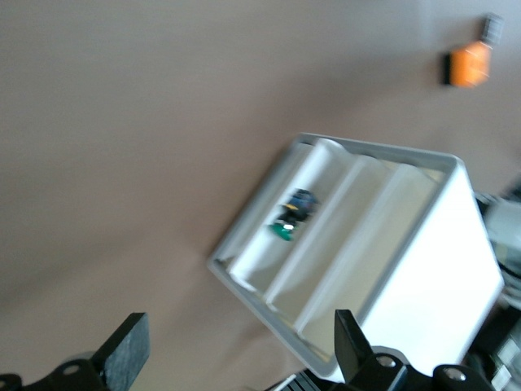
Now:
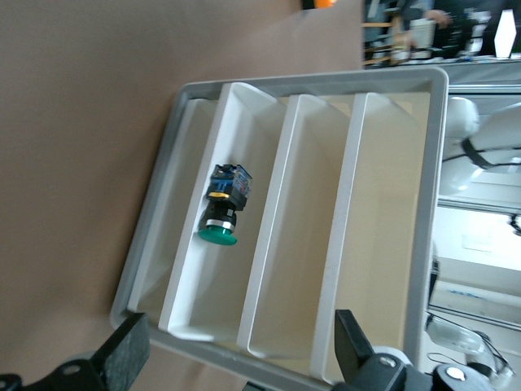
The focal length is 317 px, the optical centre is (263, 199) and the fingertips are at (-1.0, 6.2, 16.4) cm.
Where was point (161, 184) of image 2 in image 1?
[263, 192]
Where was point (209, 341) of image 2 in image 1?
[251, 291]
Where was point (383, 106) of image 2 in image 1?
[418, 175]
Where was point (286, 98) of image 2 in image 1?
[358, 156]
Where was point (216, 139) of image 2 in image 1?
[302, 172]
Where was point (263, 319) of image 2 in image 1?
[285, 291]
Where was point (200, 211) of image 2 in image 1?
[274, 213]
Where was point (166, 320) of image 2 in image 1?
[231, 268]
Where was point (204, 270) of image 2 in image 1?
[268, 252]
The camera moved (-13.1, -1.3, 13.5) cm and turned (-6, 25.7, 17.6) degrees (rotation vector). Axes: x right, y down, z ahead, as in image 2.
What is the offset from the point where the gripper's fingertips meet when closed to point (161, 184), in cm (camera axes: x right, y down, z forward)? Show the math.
In image 1: (263, 192)
Lens distortion: small
With the camera's turn undone = (263, 192) rotated by (6, -25.7, -17.6) degrees = (104, 180)
Shift in x = 104 - 161 = -57 px
Pixels from centre = 104 - 263 = -159 px
Depth = (focal length * move right - pixels from centre * move ahead) / shift = (317 * (-13.1) - (-159) * 13.5) / (-57) = (-4152.7 - (-2146.5)) / (-57) = -2006.2 / (-57) = 35.2 cm
Right of the camera = (x - centre x) * depth / focal length = (161 - 263) * 35.2 / 317 = -11.3 cm
Down from the camera = (y - centre y) * depth / focal length = (184 - 199) * 35.2 / 317 = -1.7 cm
Offset = (right, down, depth) - fingertips = (-11.3, -1.7, 35.2) - (-1.0, 6.2, 16.4) = (-10.3, -7.9, 18.8) cm
If I closed now, would that point be between the fingertips? no
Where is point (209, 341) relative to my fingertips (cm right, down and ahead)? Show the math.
In image 1: (251, 291)
Lens distortion: small
With the camera's turn undone = (251, 291) rotated by (6, -25.7, -17.6) degrees = (128, 286)
Shift in x = 128 - 209 = -81 px
Pixels from centre = 128 - 263 = -135 px
Depth = (focal length * move right - pixels from centre * move ahead) / shift = (317 * (-13.1) - (-135) * 13.5) / (-81) = (-4152.7 - (-1822.5)) / (-81) = -2330.2 / (-81) = 28.8 cm
Right of the camera ≈ -4.9 cm
Down from the camera ≈ 13.1 cm
Offset = (right, down, depth) - fingertips = (-4.9, 13.1, 28.8) - (-1.0, 6.2, 16.4) = (-3.9, 6.9, 12.4) cm
If I closed now, would that point be between the fingertips? no
